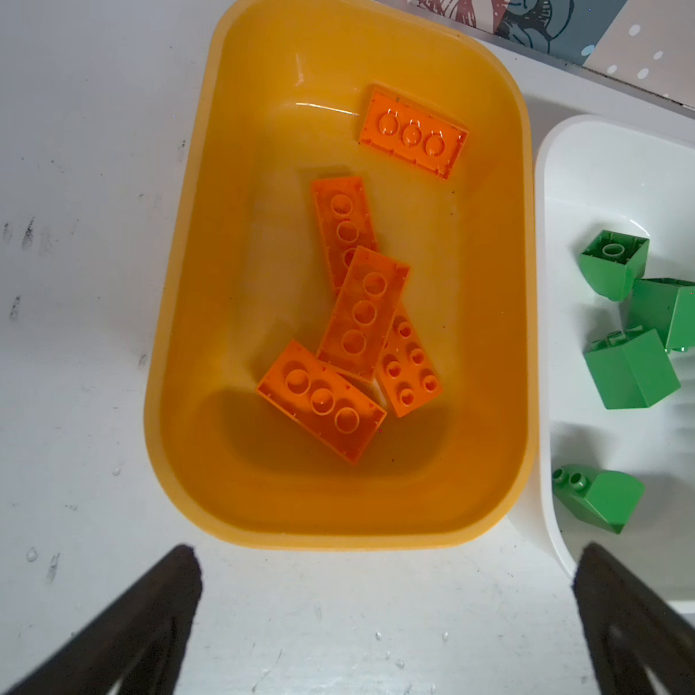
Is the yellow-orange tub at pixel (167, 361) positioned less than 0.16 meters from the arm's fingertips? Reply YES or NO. YES
